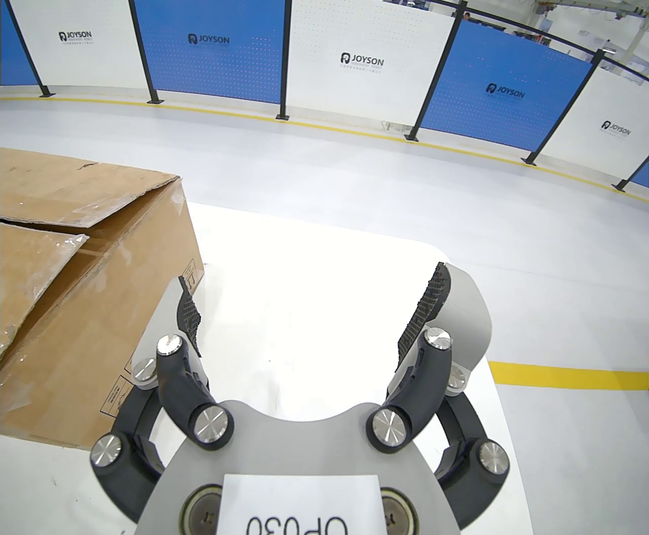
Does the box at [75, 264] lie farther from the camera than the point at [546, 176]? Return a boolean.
false

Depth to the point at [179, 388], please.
7.2 centimetres

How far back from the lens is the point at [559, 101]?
218.2 centimetres

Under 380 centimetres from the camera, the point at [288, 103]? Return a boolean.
true

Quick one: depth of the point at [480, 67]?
212.2 centimetres

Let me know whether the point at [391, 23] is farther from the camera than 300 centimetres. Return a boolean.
false

